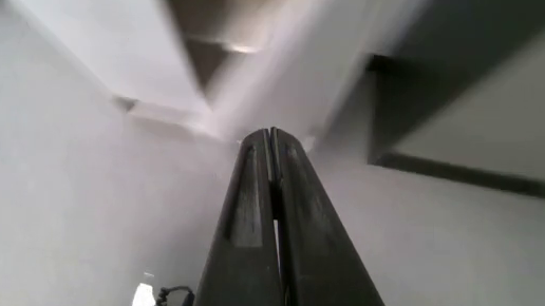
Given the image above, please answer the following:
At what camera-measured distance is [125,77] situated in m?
0.79

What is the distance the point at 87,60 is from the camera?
740mm

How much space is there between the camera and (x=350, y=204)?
36.44 inches

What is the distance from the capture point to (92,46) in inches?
26.62

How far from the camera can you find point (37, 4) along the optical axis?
564mm

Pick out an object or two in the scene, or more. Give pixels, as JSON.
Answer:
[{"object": "blurred white door", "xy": [333, 65]}]

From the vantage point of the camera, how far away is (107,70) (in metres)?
0.77

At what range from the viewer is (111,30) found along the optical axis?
1.970ft

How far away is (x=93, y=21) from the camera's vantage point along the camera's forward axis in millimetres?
585
